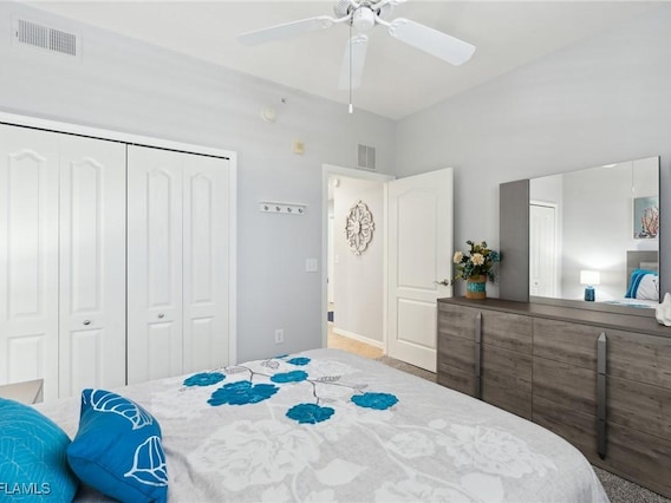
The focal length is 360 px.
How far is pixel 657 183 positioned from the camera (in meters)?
2.22

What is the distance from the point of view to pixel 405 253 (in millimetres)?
3991

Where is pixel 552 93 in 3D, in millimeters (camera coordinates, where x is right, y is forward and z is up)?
(1748, 2858, 1271)

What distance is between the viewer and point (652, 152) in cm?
231

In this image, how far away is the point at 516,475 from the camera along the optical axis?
3.34ft

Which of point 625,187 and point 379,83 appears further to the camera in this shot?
point 379,83

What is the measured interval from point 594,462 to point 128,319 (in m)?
3.21

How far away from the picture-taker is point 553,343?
2295 mm

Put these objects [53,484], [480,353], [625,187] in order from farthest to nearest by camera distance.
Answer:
[480,353] → [625,187] → [53,484]

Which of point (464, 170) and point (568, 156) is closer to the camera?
point (568, 156)

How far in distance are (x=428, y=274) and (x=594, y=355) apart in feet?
5.84

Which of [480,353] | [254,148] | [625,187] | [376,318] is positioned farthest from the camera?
[376,318]

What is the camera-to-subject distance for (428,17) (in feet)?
7.90

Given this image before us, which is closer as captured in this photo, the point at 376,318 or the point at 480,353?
the point at 480,353

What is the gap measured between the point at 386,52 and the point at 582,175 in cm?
176

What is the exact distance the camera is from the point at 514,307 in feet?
8.86

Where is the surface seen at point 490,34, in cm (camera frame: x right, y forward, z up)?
(113, 260, 158)

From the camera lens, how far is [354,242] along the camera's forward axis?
521 centimetres

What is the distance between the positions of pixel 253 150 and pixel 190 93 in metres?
0.66

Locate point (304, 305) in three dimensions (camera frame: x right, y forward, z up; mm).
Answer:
(-309, 3644, -538)

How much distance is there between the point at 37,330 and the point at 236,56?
2.45 meters

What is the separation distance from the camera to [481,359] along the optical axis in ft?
9.16

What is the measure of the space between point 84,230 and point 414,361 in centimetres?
321
